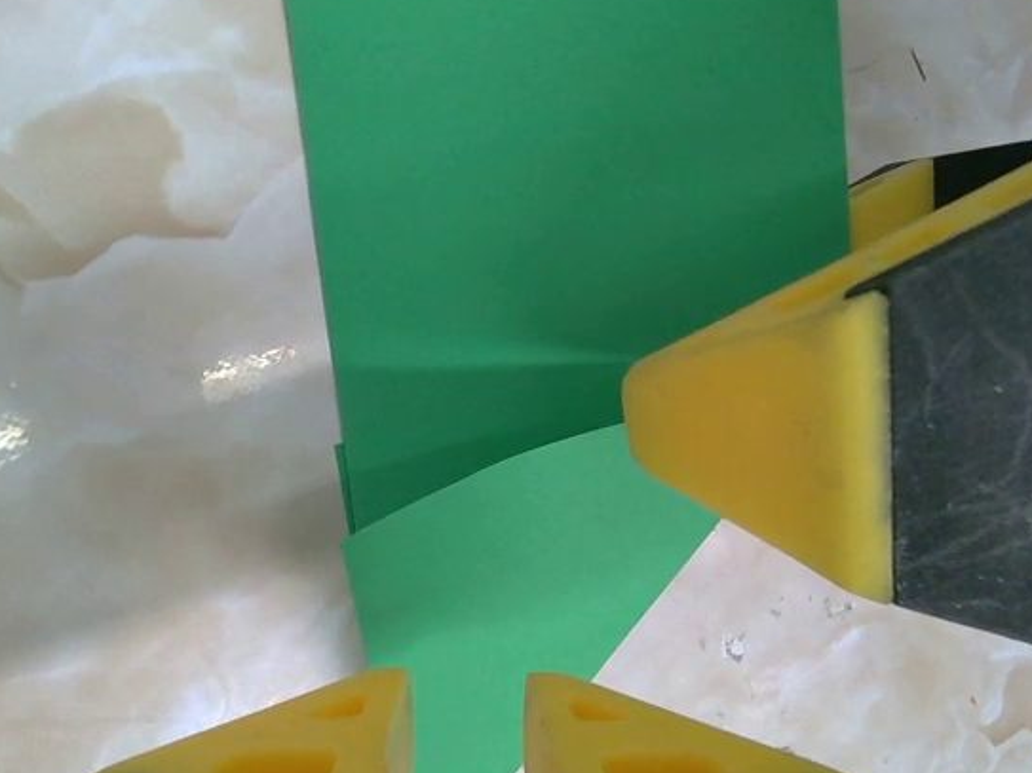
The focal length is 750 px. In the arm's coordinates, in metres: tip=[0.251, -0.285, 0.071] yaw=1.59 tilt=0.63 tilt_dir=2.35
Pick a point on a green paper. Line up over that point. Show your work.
Green paper: pixel (525, 568)
Spot straight below the gripper: (329, 597)
Gap right in the image ~ 0.042 m
Gap up in the image ~ 0.002 m
Image right, in the arm's axes = (cos(yaw), sin(yaw)) = (cos(1.59), sin(1.59)) = (-0.019, 1.000)
Image up, in the arm's axes = (-sin(yaw), cos(yaw)) = (-1.000, -0.019)
Move = gap right * image right + gap up * image up = 0.042 * (-0.019, 1.000) + 0.002 * (-1.000, -0.019) = (-0.003, 0.042) m
Target = tip + move = (0.251, -0.285) + (-0.003, 0.042) = (0.248, -0.243) m
Length of the move = sqrt((-0.003)**2 + 0.042**2) = 0.042 m
Lined up before moving (within 0.02 m)? 0.042 >= 0.02, so no
